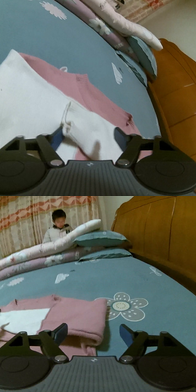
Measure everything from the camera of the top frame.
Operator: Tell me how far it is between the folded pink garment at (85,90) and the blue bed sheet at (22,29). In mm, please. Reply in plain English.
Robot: Between the folded pink garment at (85,90) and the blue bed sheet at (22,29), the distance is 206 mm.
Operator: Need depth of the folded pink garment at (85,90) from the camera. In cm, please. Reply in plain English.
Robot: The folded pink garment at (85,90) sits 23.5 cm from the camera.
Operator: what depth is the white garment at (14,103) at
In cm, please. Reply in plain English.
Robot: In camera coordinates, the white garment at (14,103) has a depth of 11.0 cm.
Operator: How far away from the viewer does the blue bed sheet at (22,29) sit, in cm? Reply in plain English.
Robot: The depth of the blue bed sheet at (22,29) is 18.0 cm.
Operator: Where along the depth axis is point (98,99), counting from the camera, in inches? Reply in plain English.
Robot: Along the camera's viewing axis, point (98,99) is 10.4 in out.
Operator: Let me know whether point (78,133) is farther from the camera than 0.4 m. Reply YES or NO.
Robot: NO
